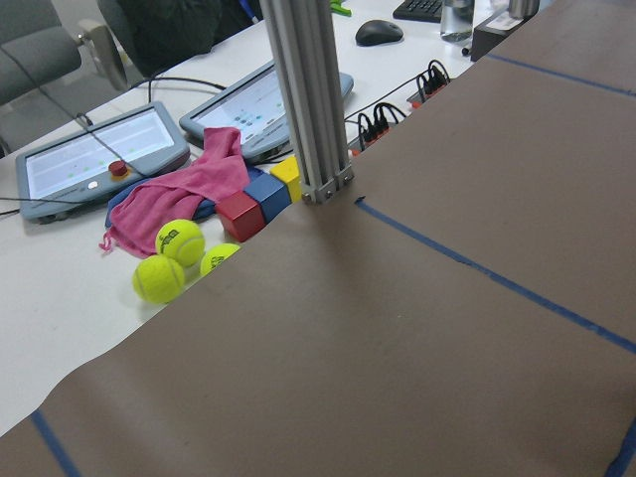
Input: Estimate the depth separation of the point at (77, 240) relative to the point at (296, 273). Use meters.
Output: ~0.235 m
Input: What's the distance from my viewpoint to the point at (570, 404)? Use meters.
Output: ~0.371 m
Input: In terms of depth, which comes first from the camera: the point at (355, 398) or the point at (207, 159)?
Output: the point at (355, 398)
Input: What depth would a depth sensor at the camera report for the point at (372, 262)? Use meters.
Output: ~0.497 m
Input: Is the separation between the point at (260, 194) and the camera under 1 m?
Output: yes
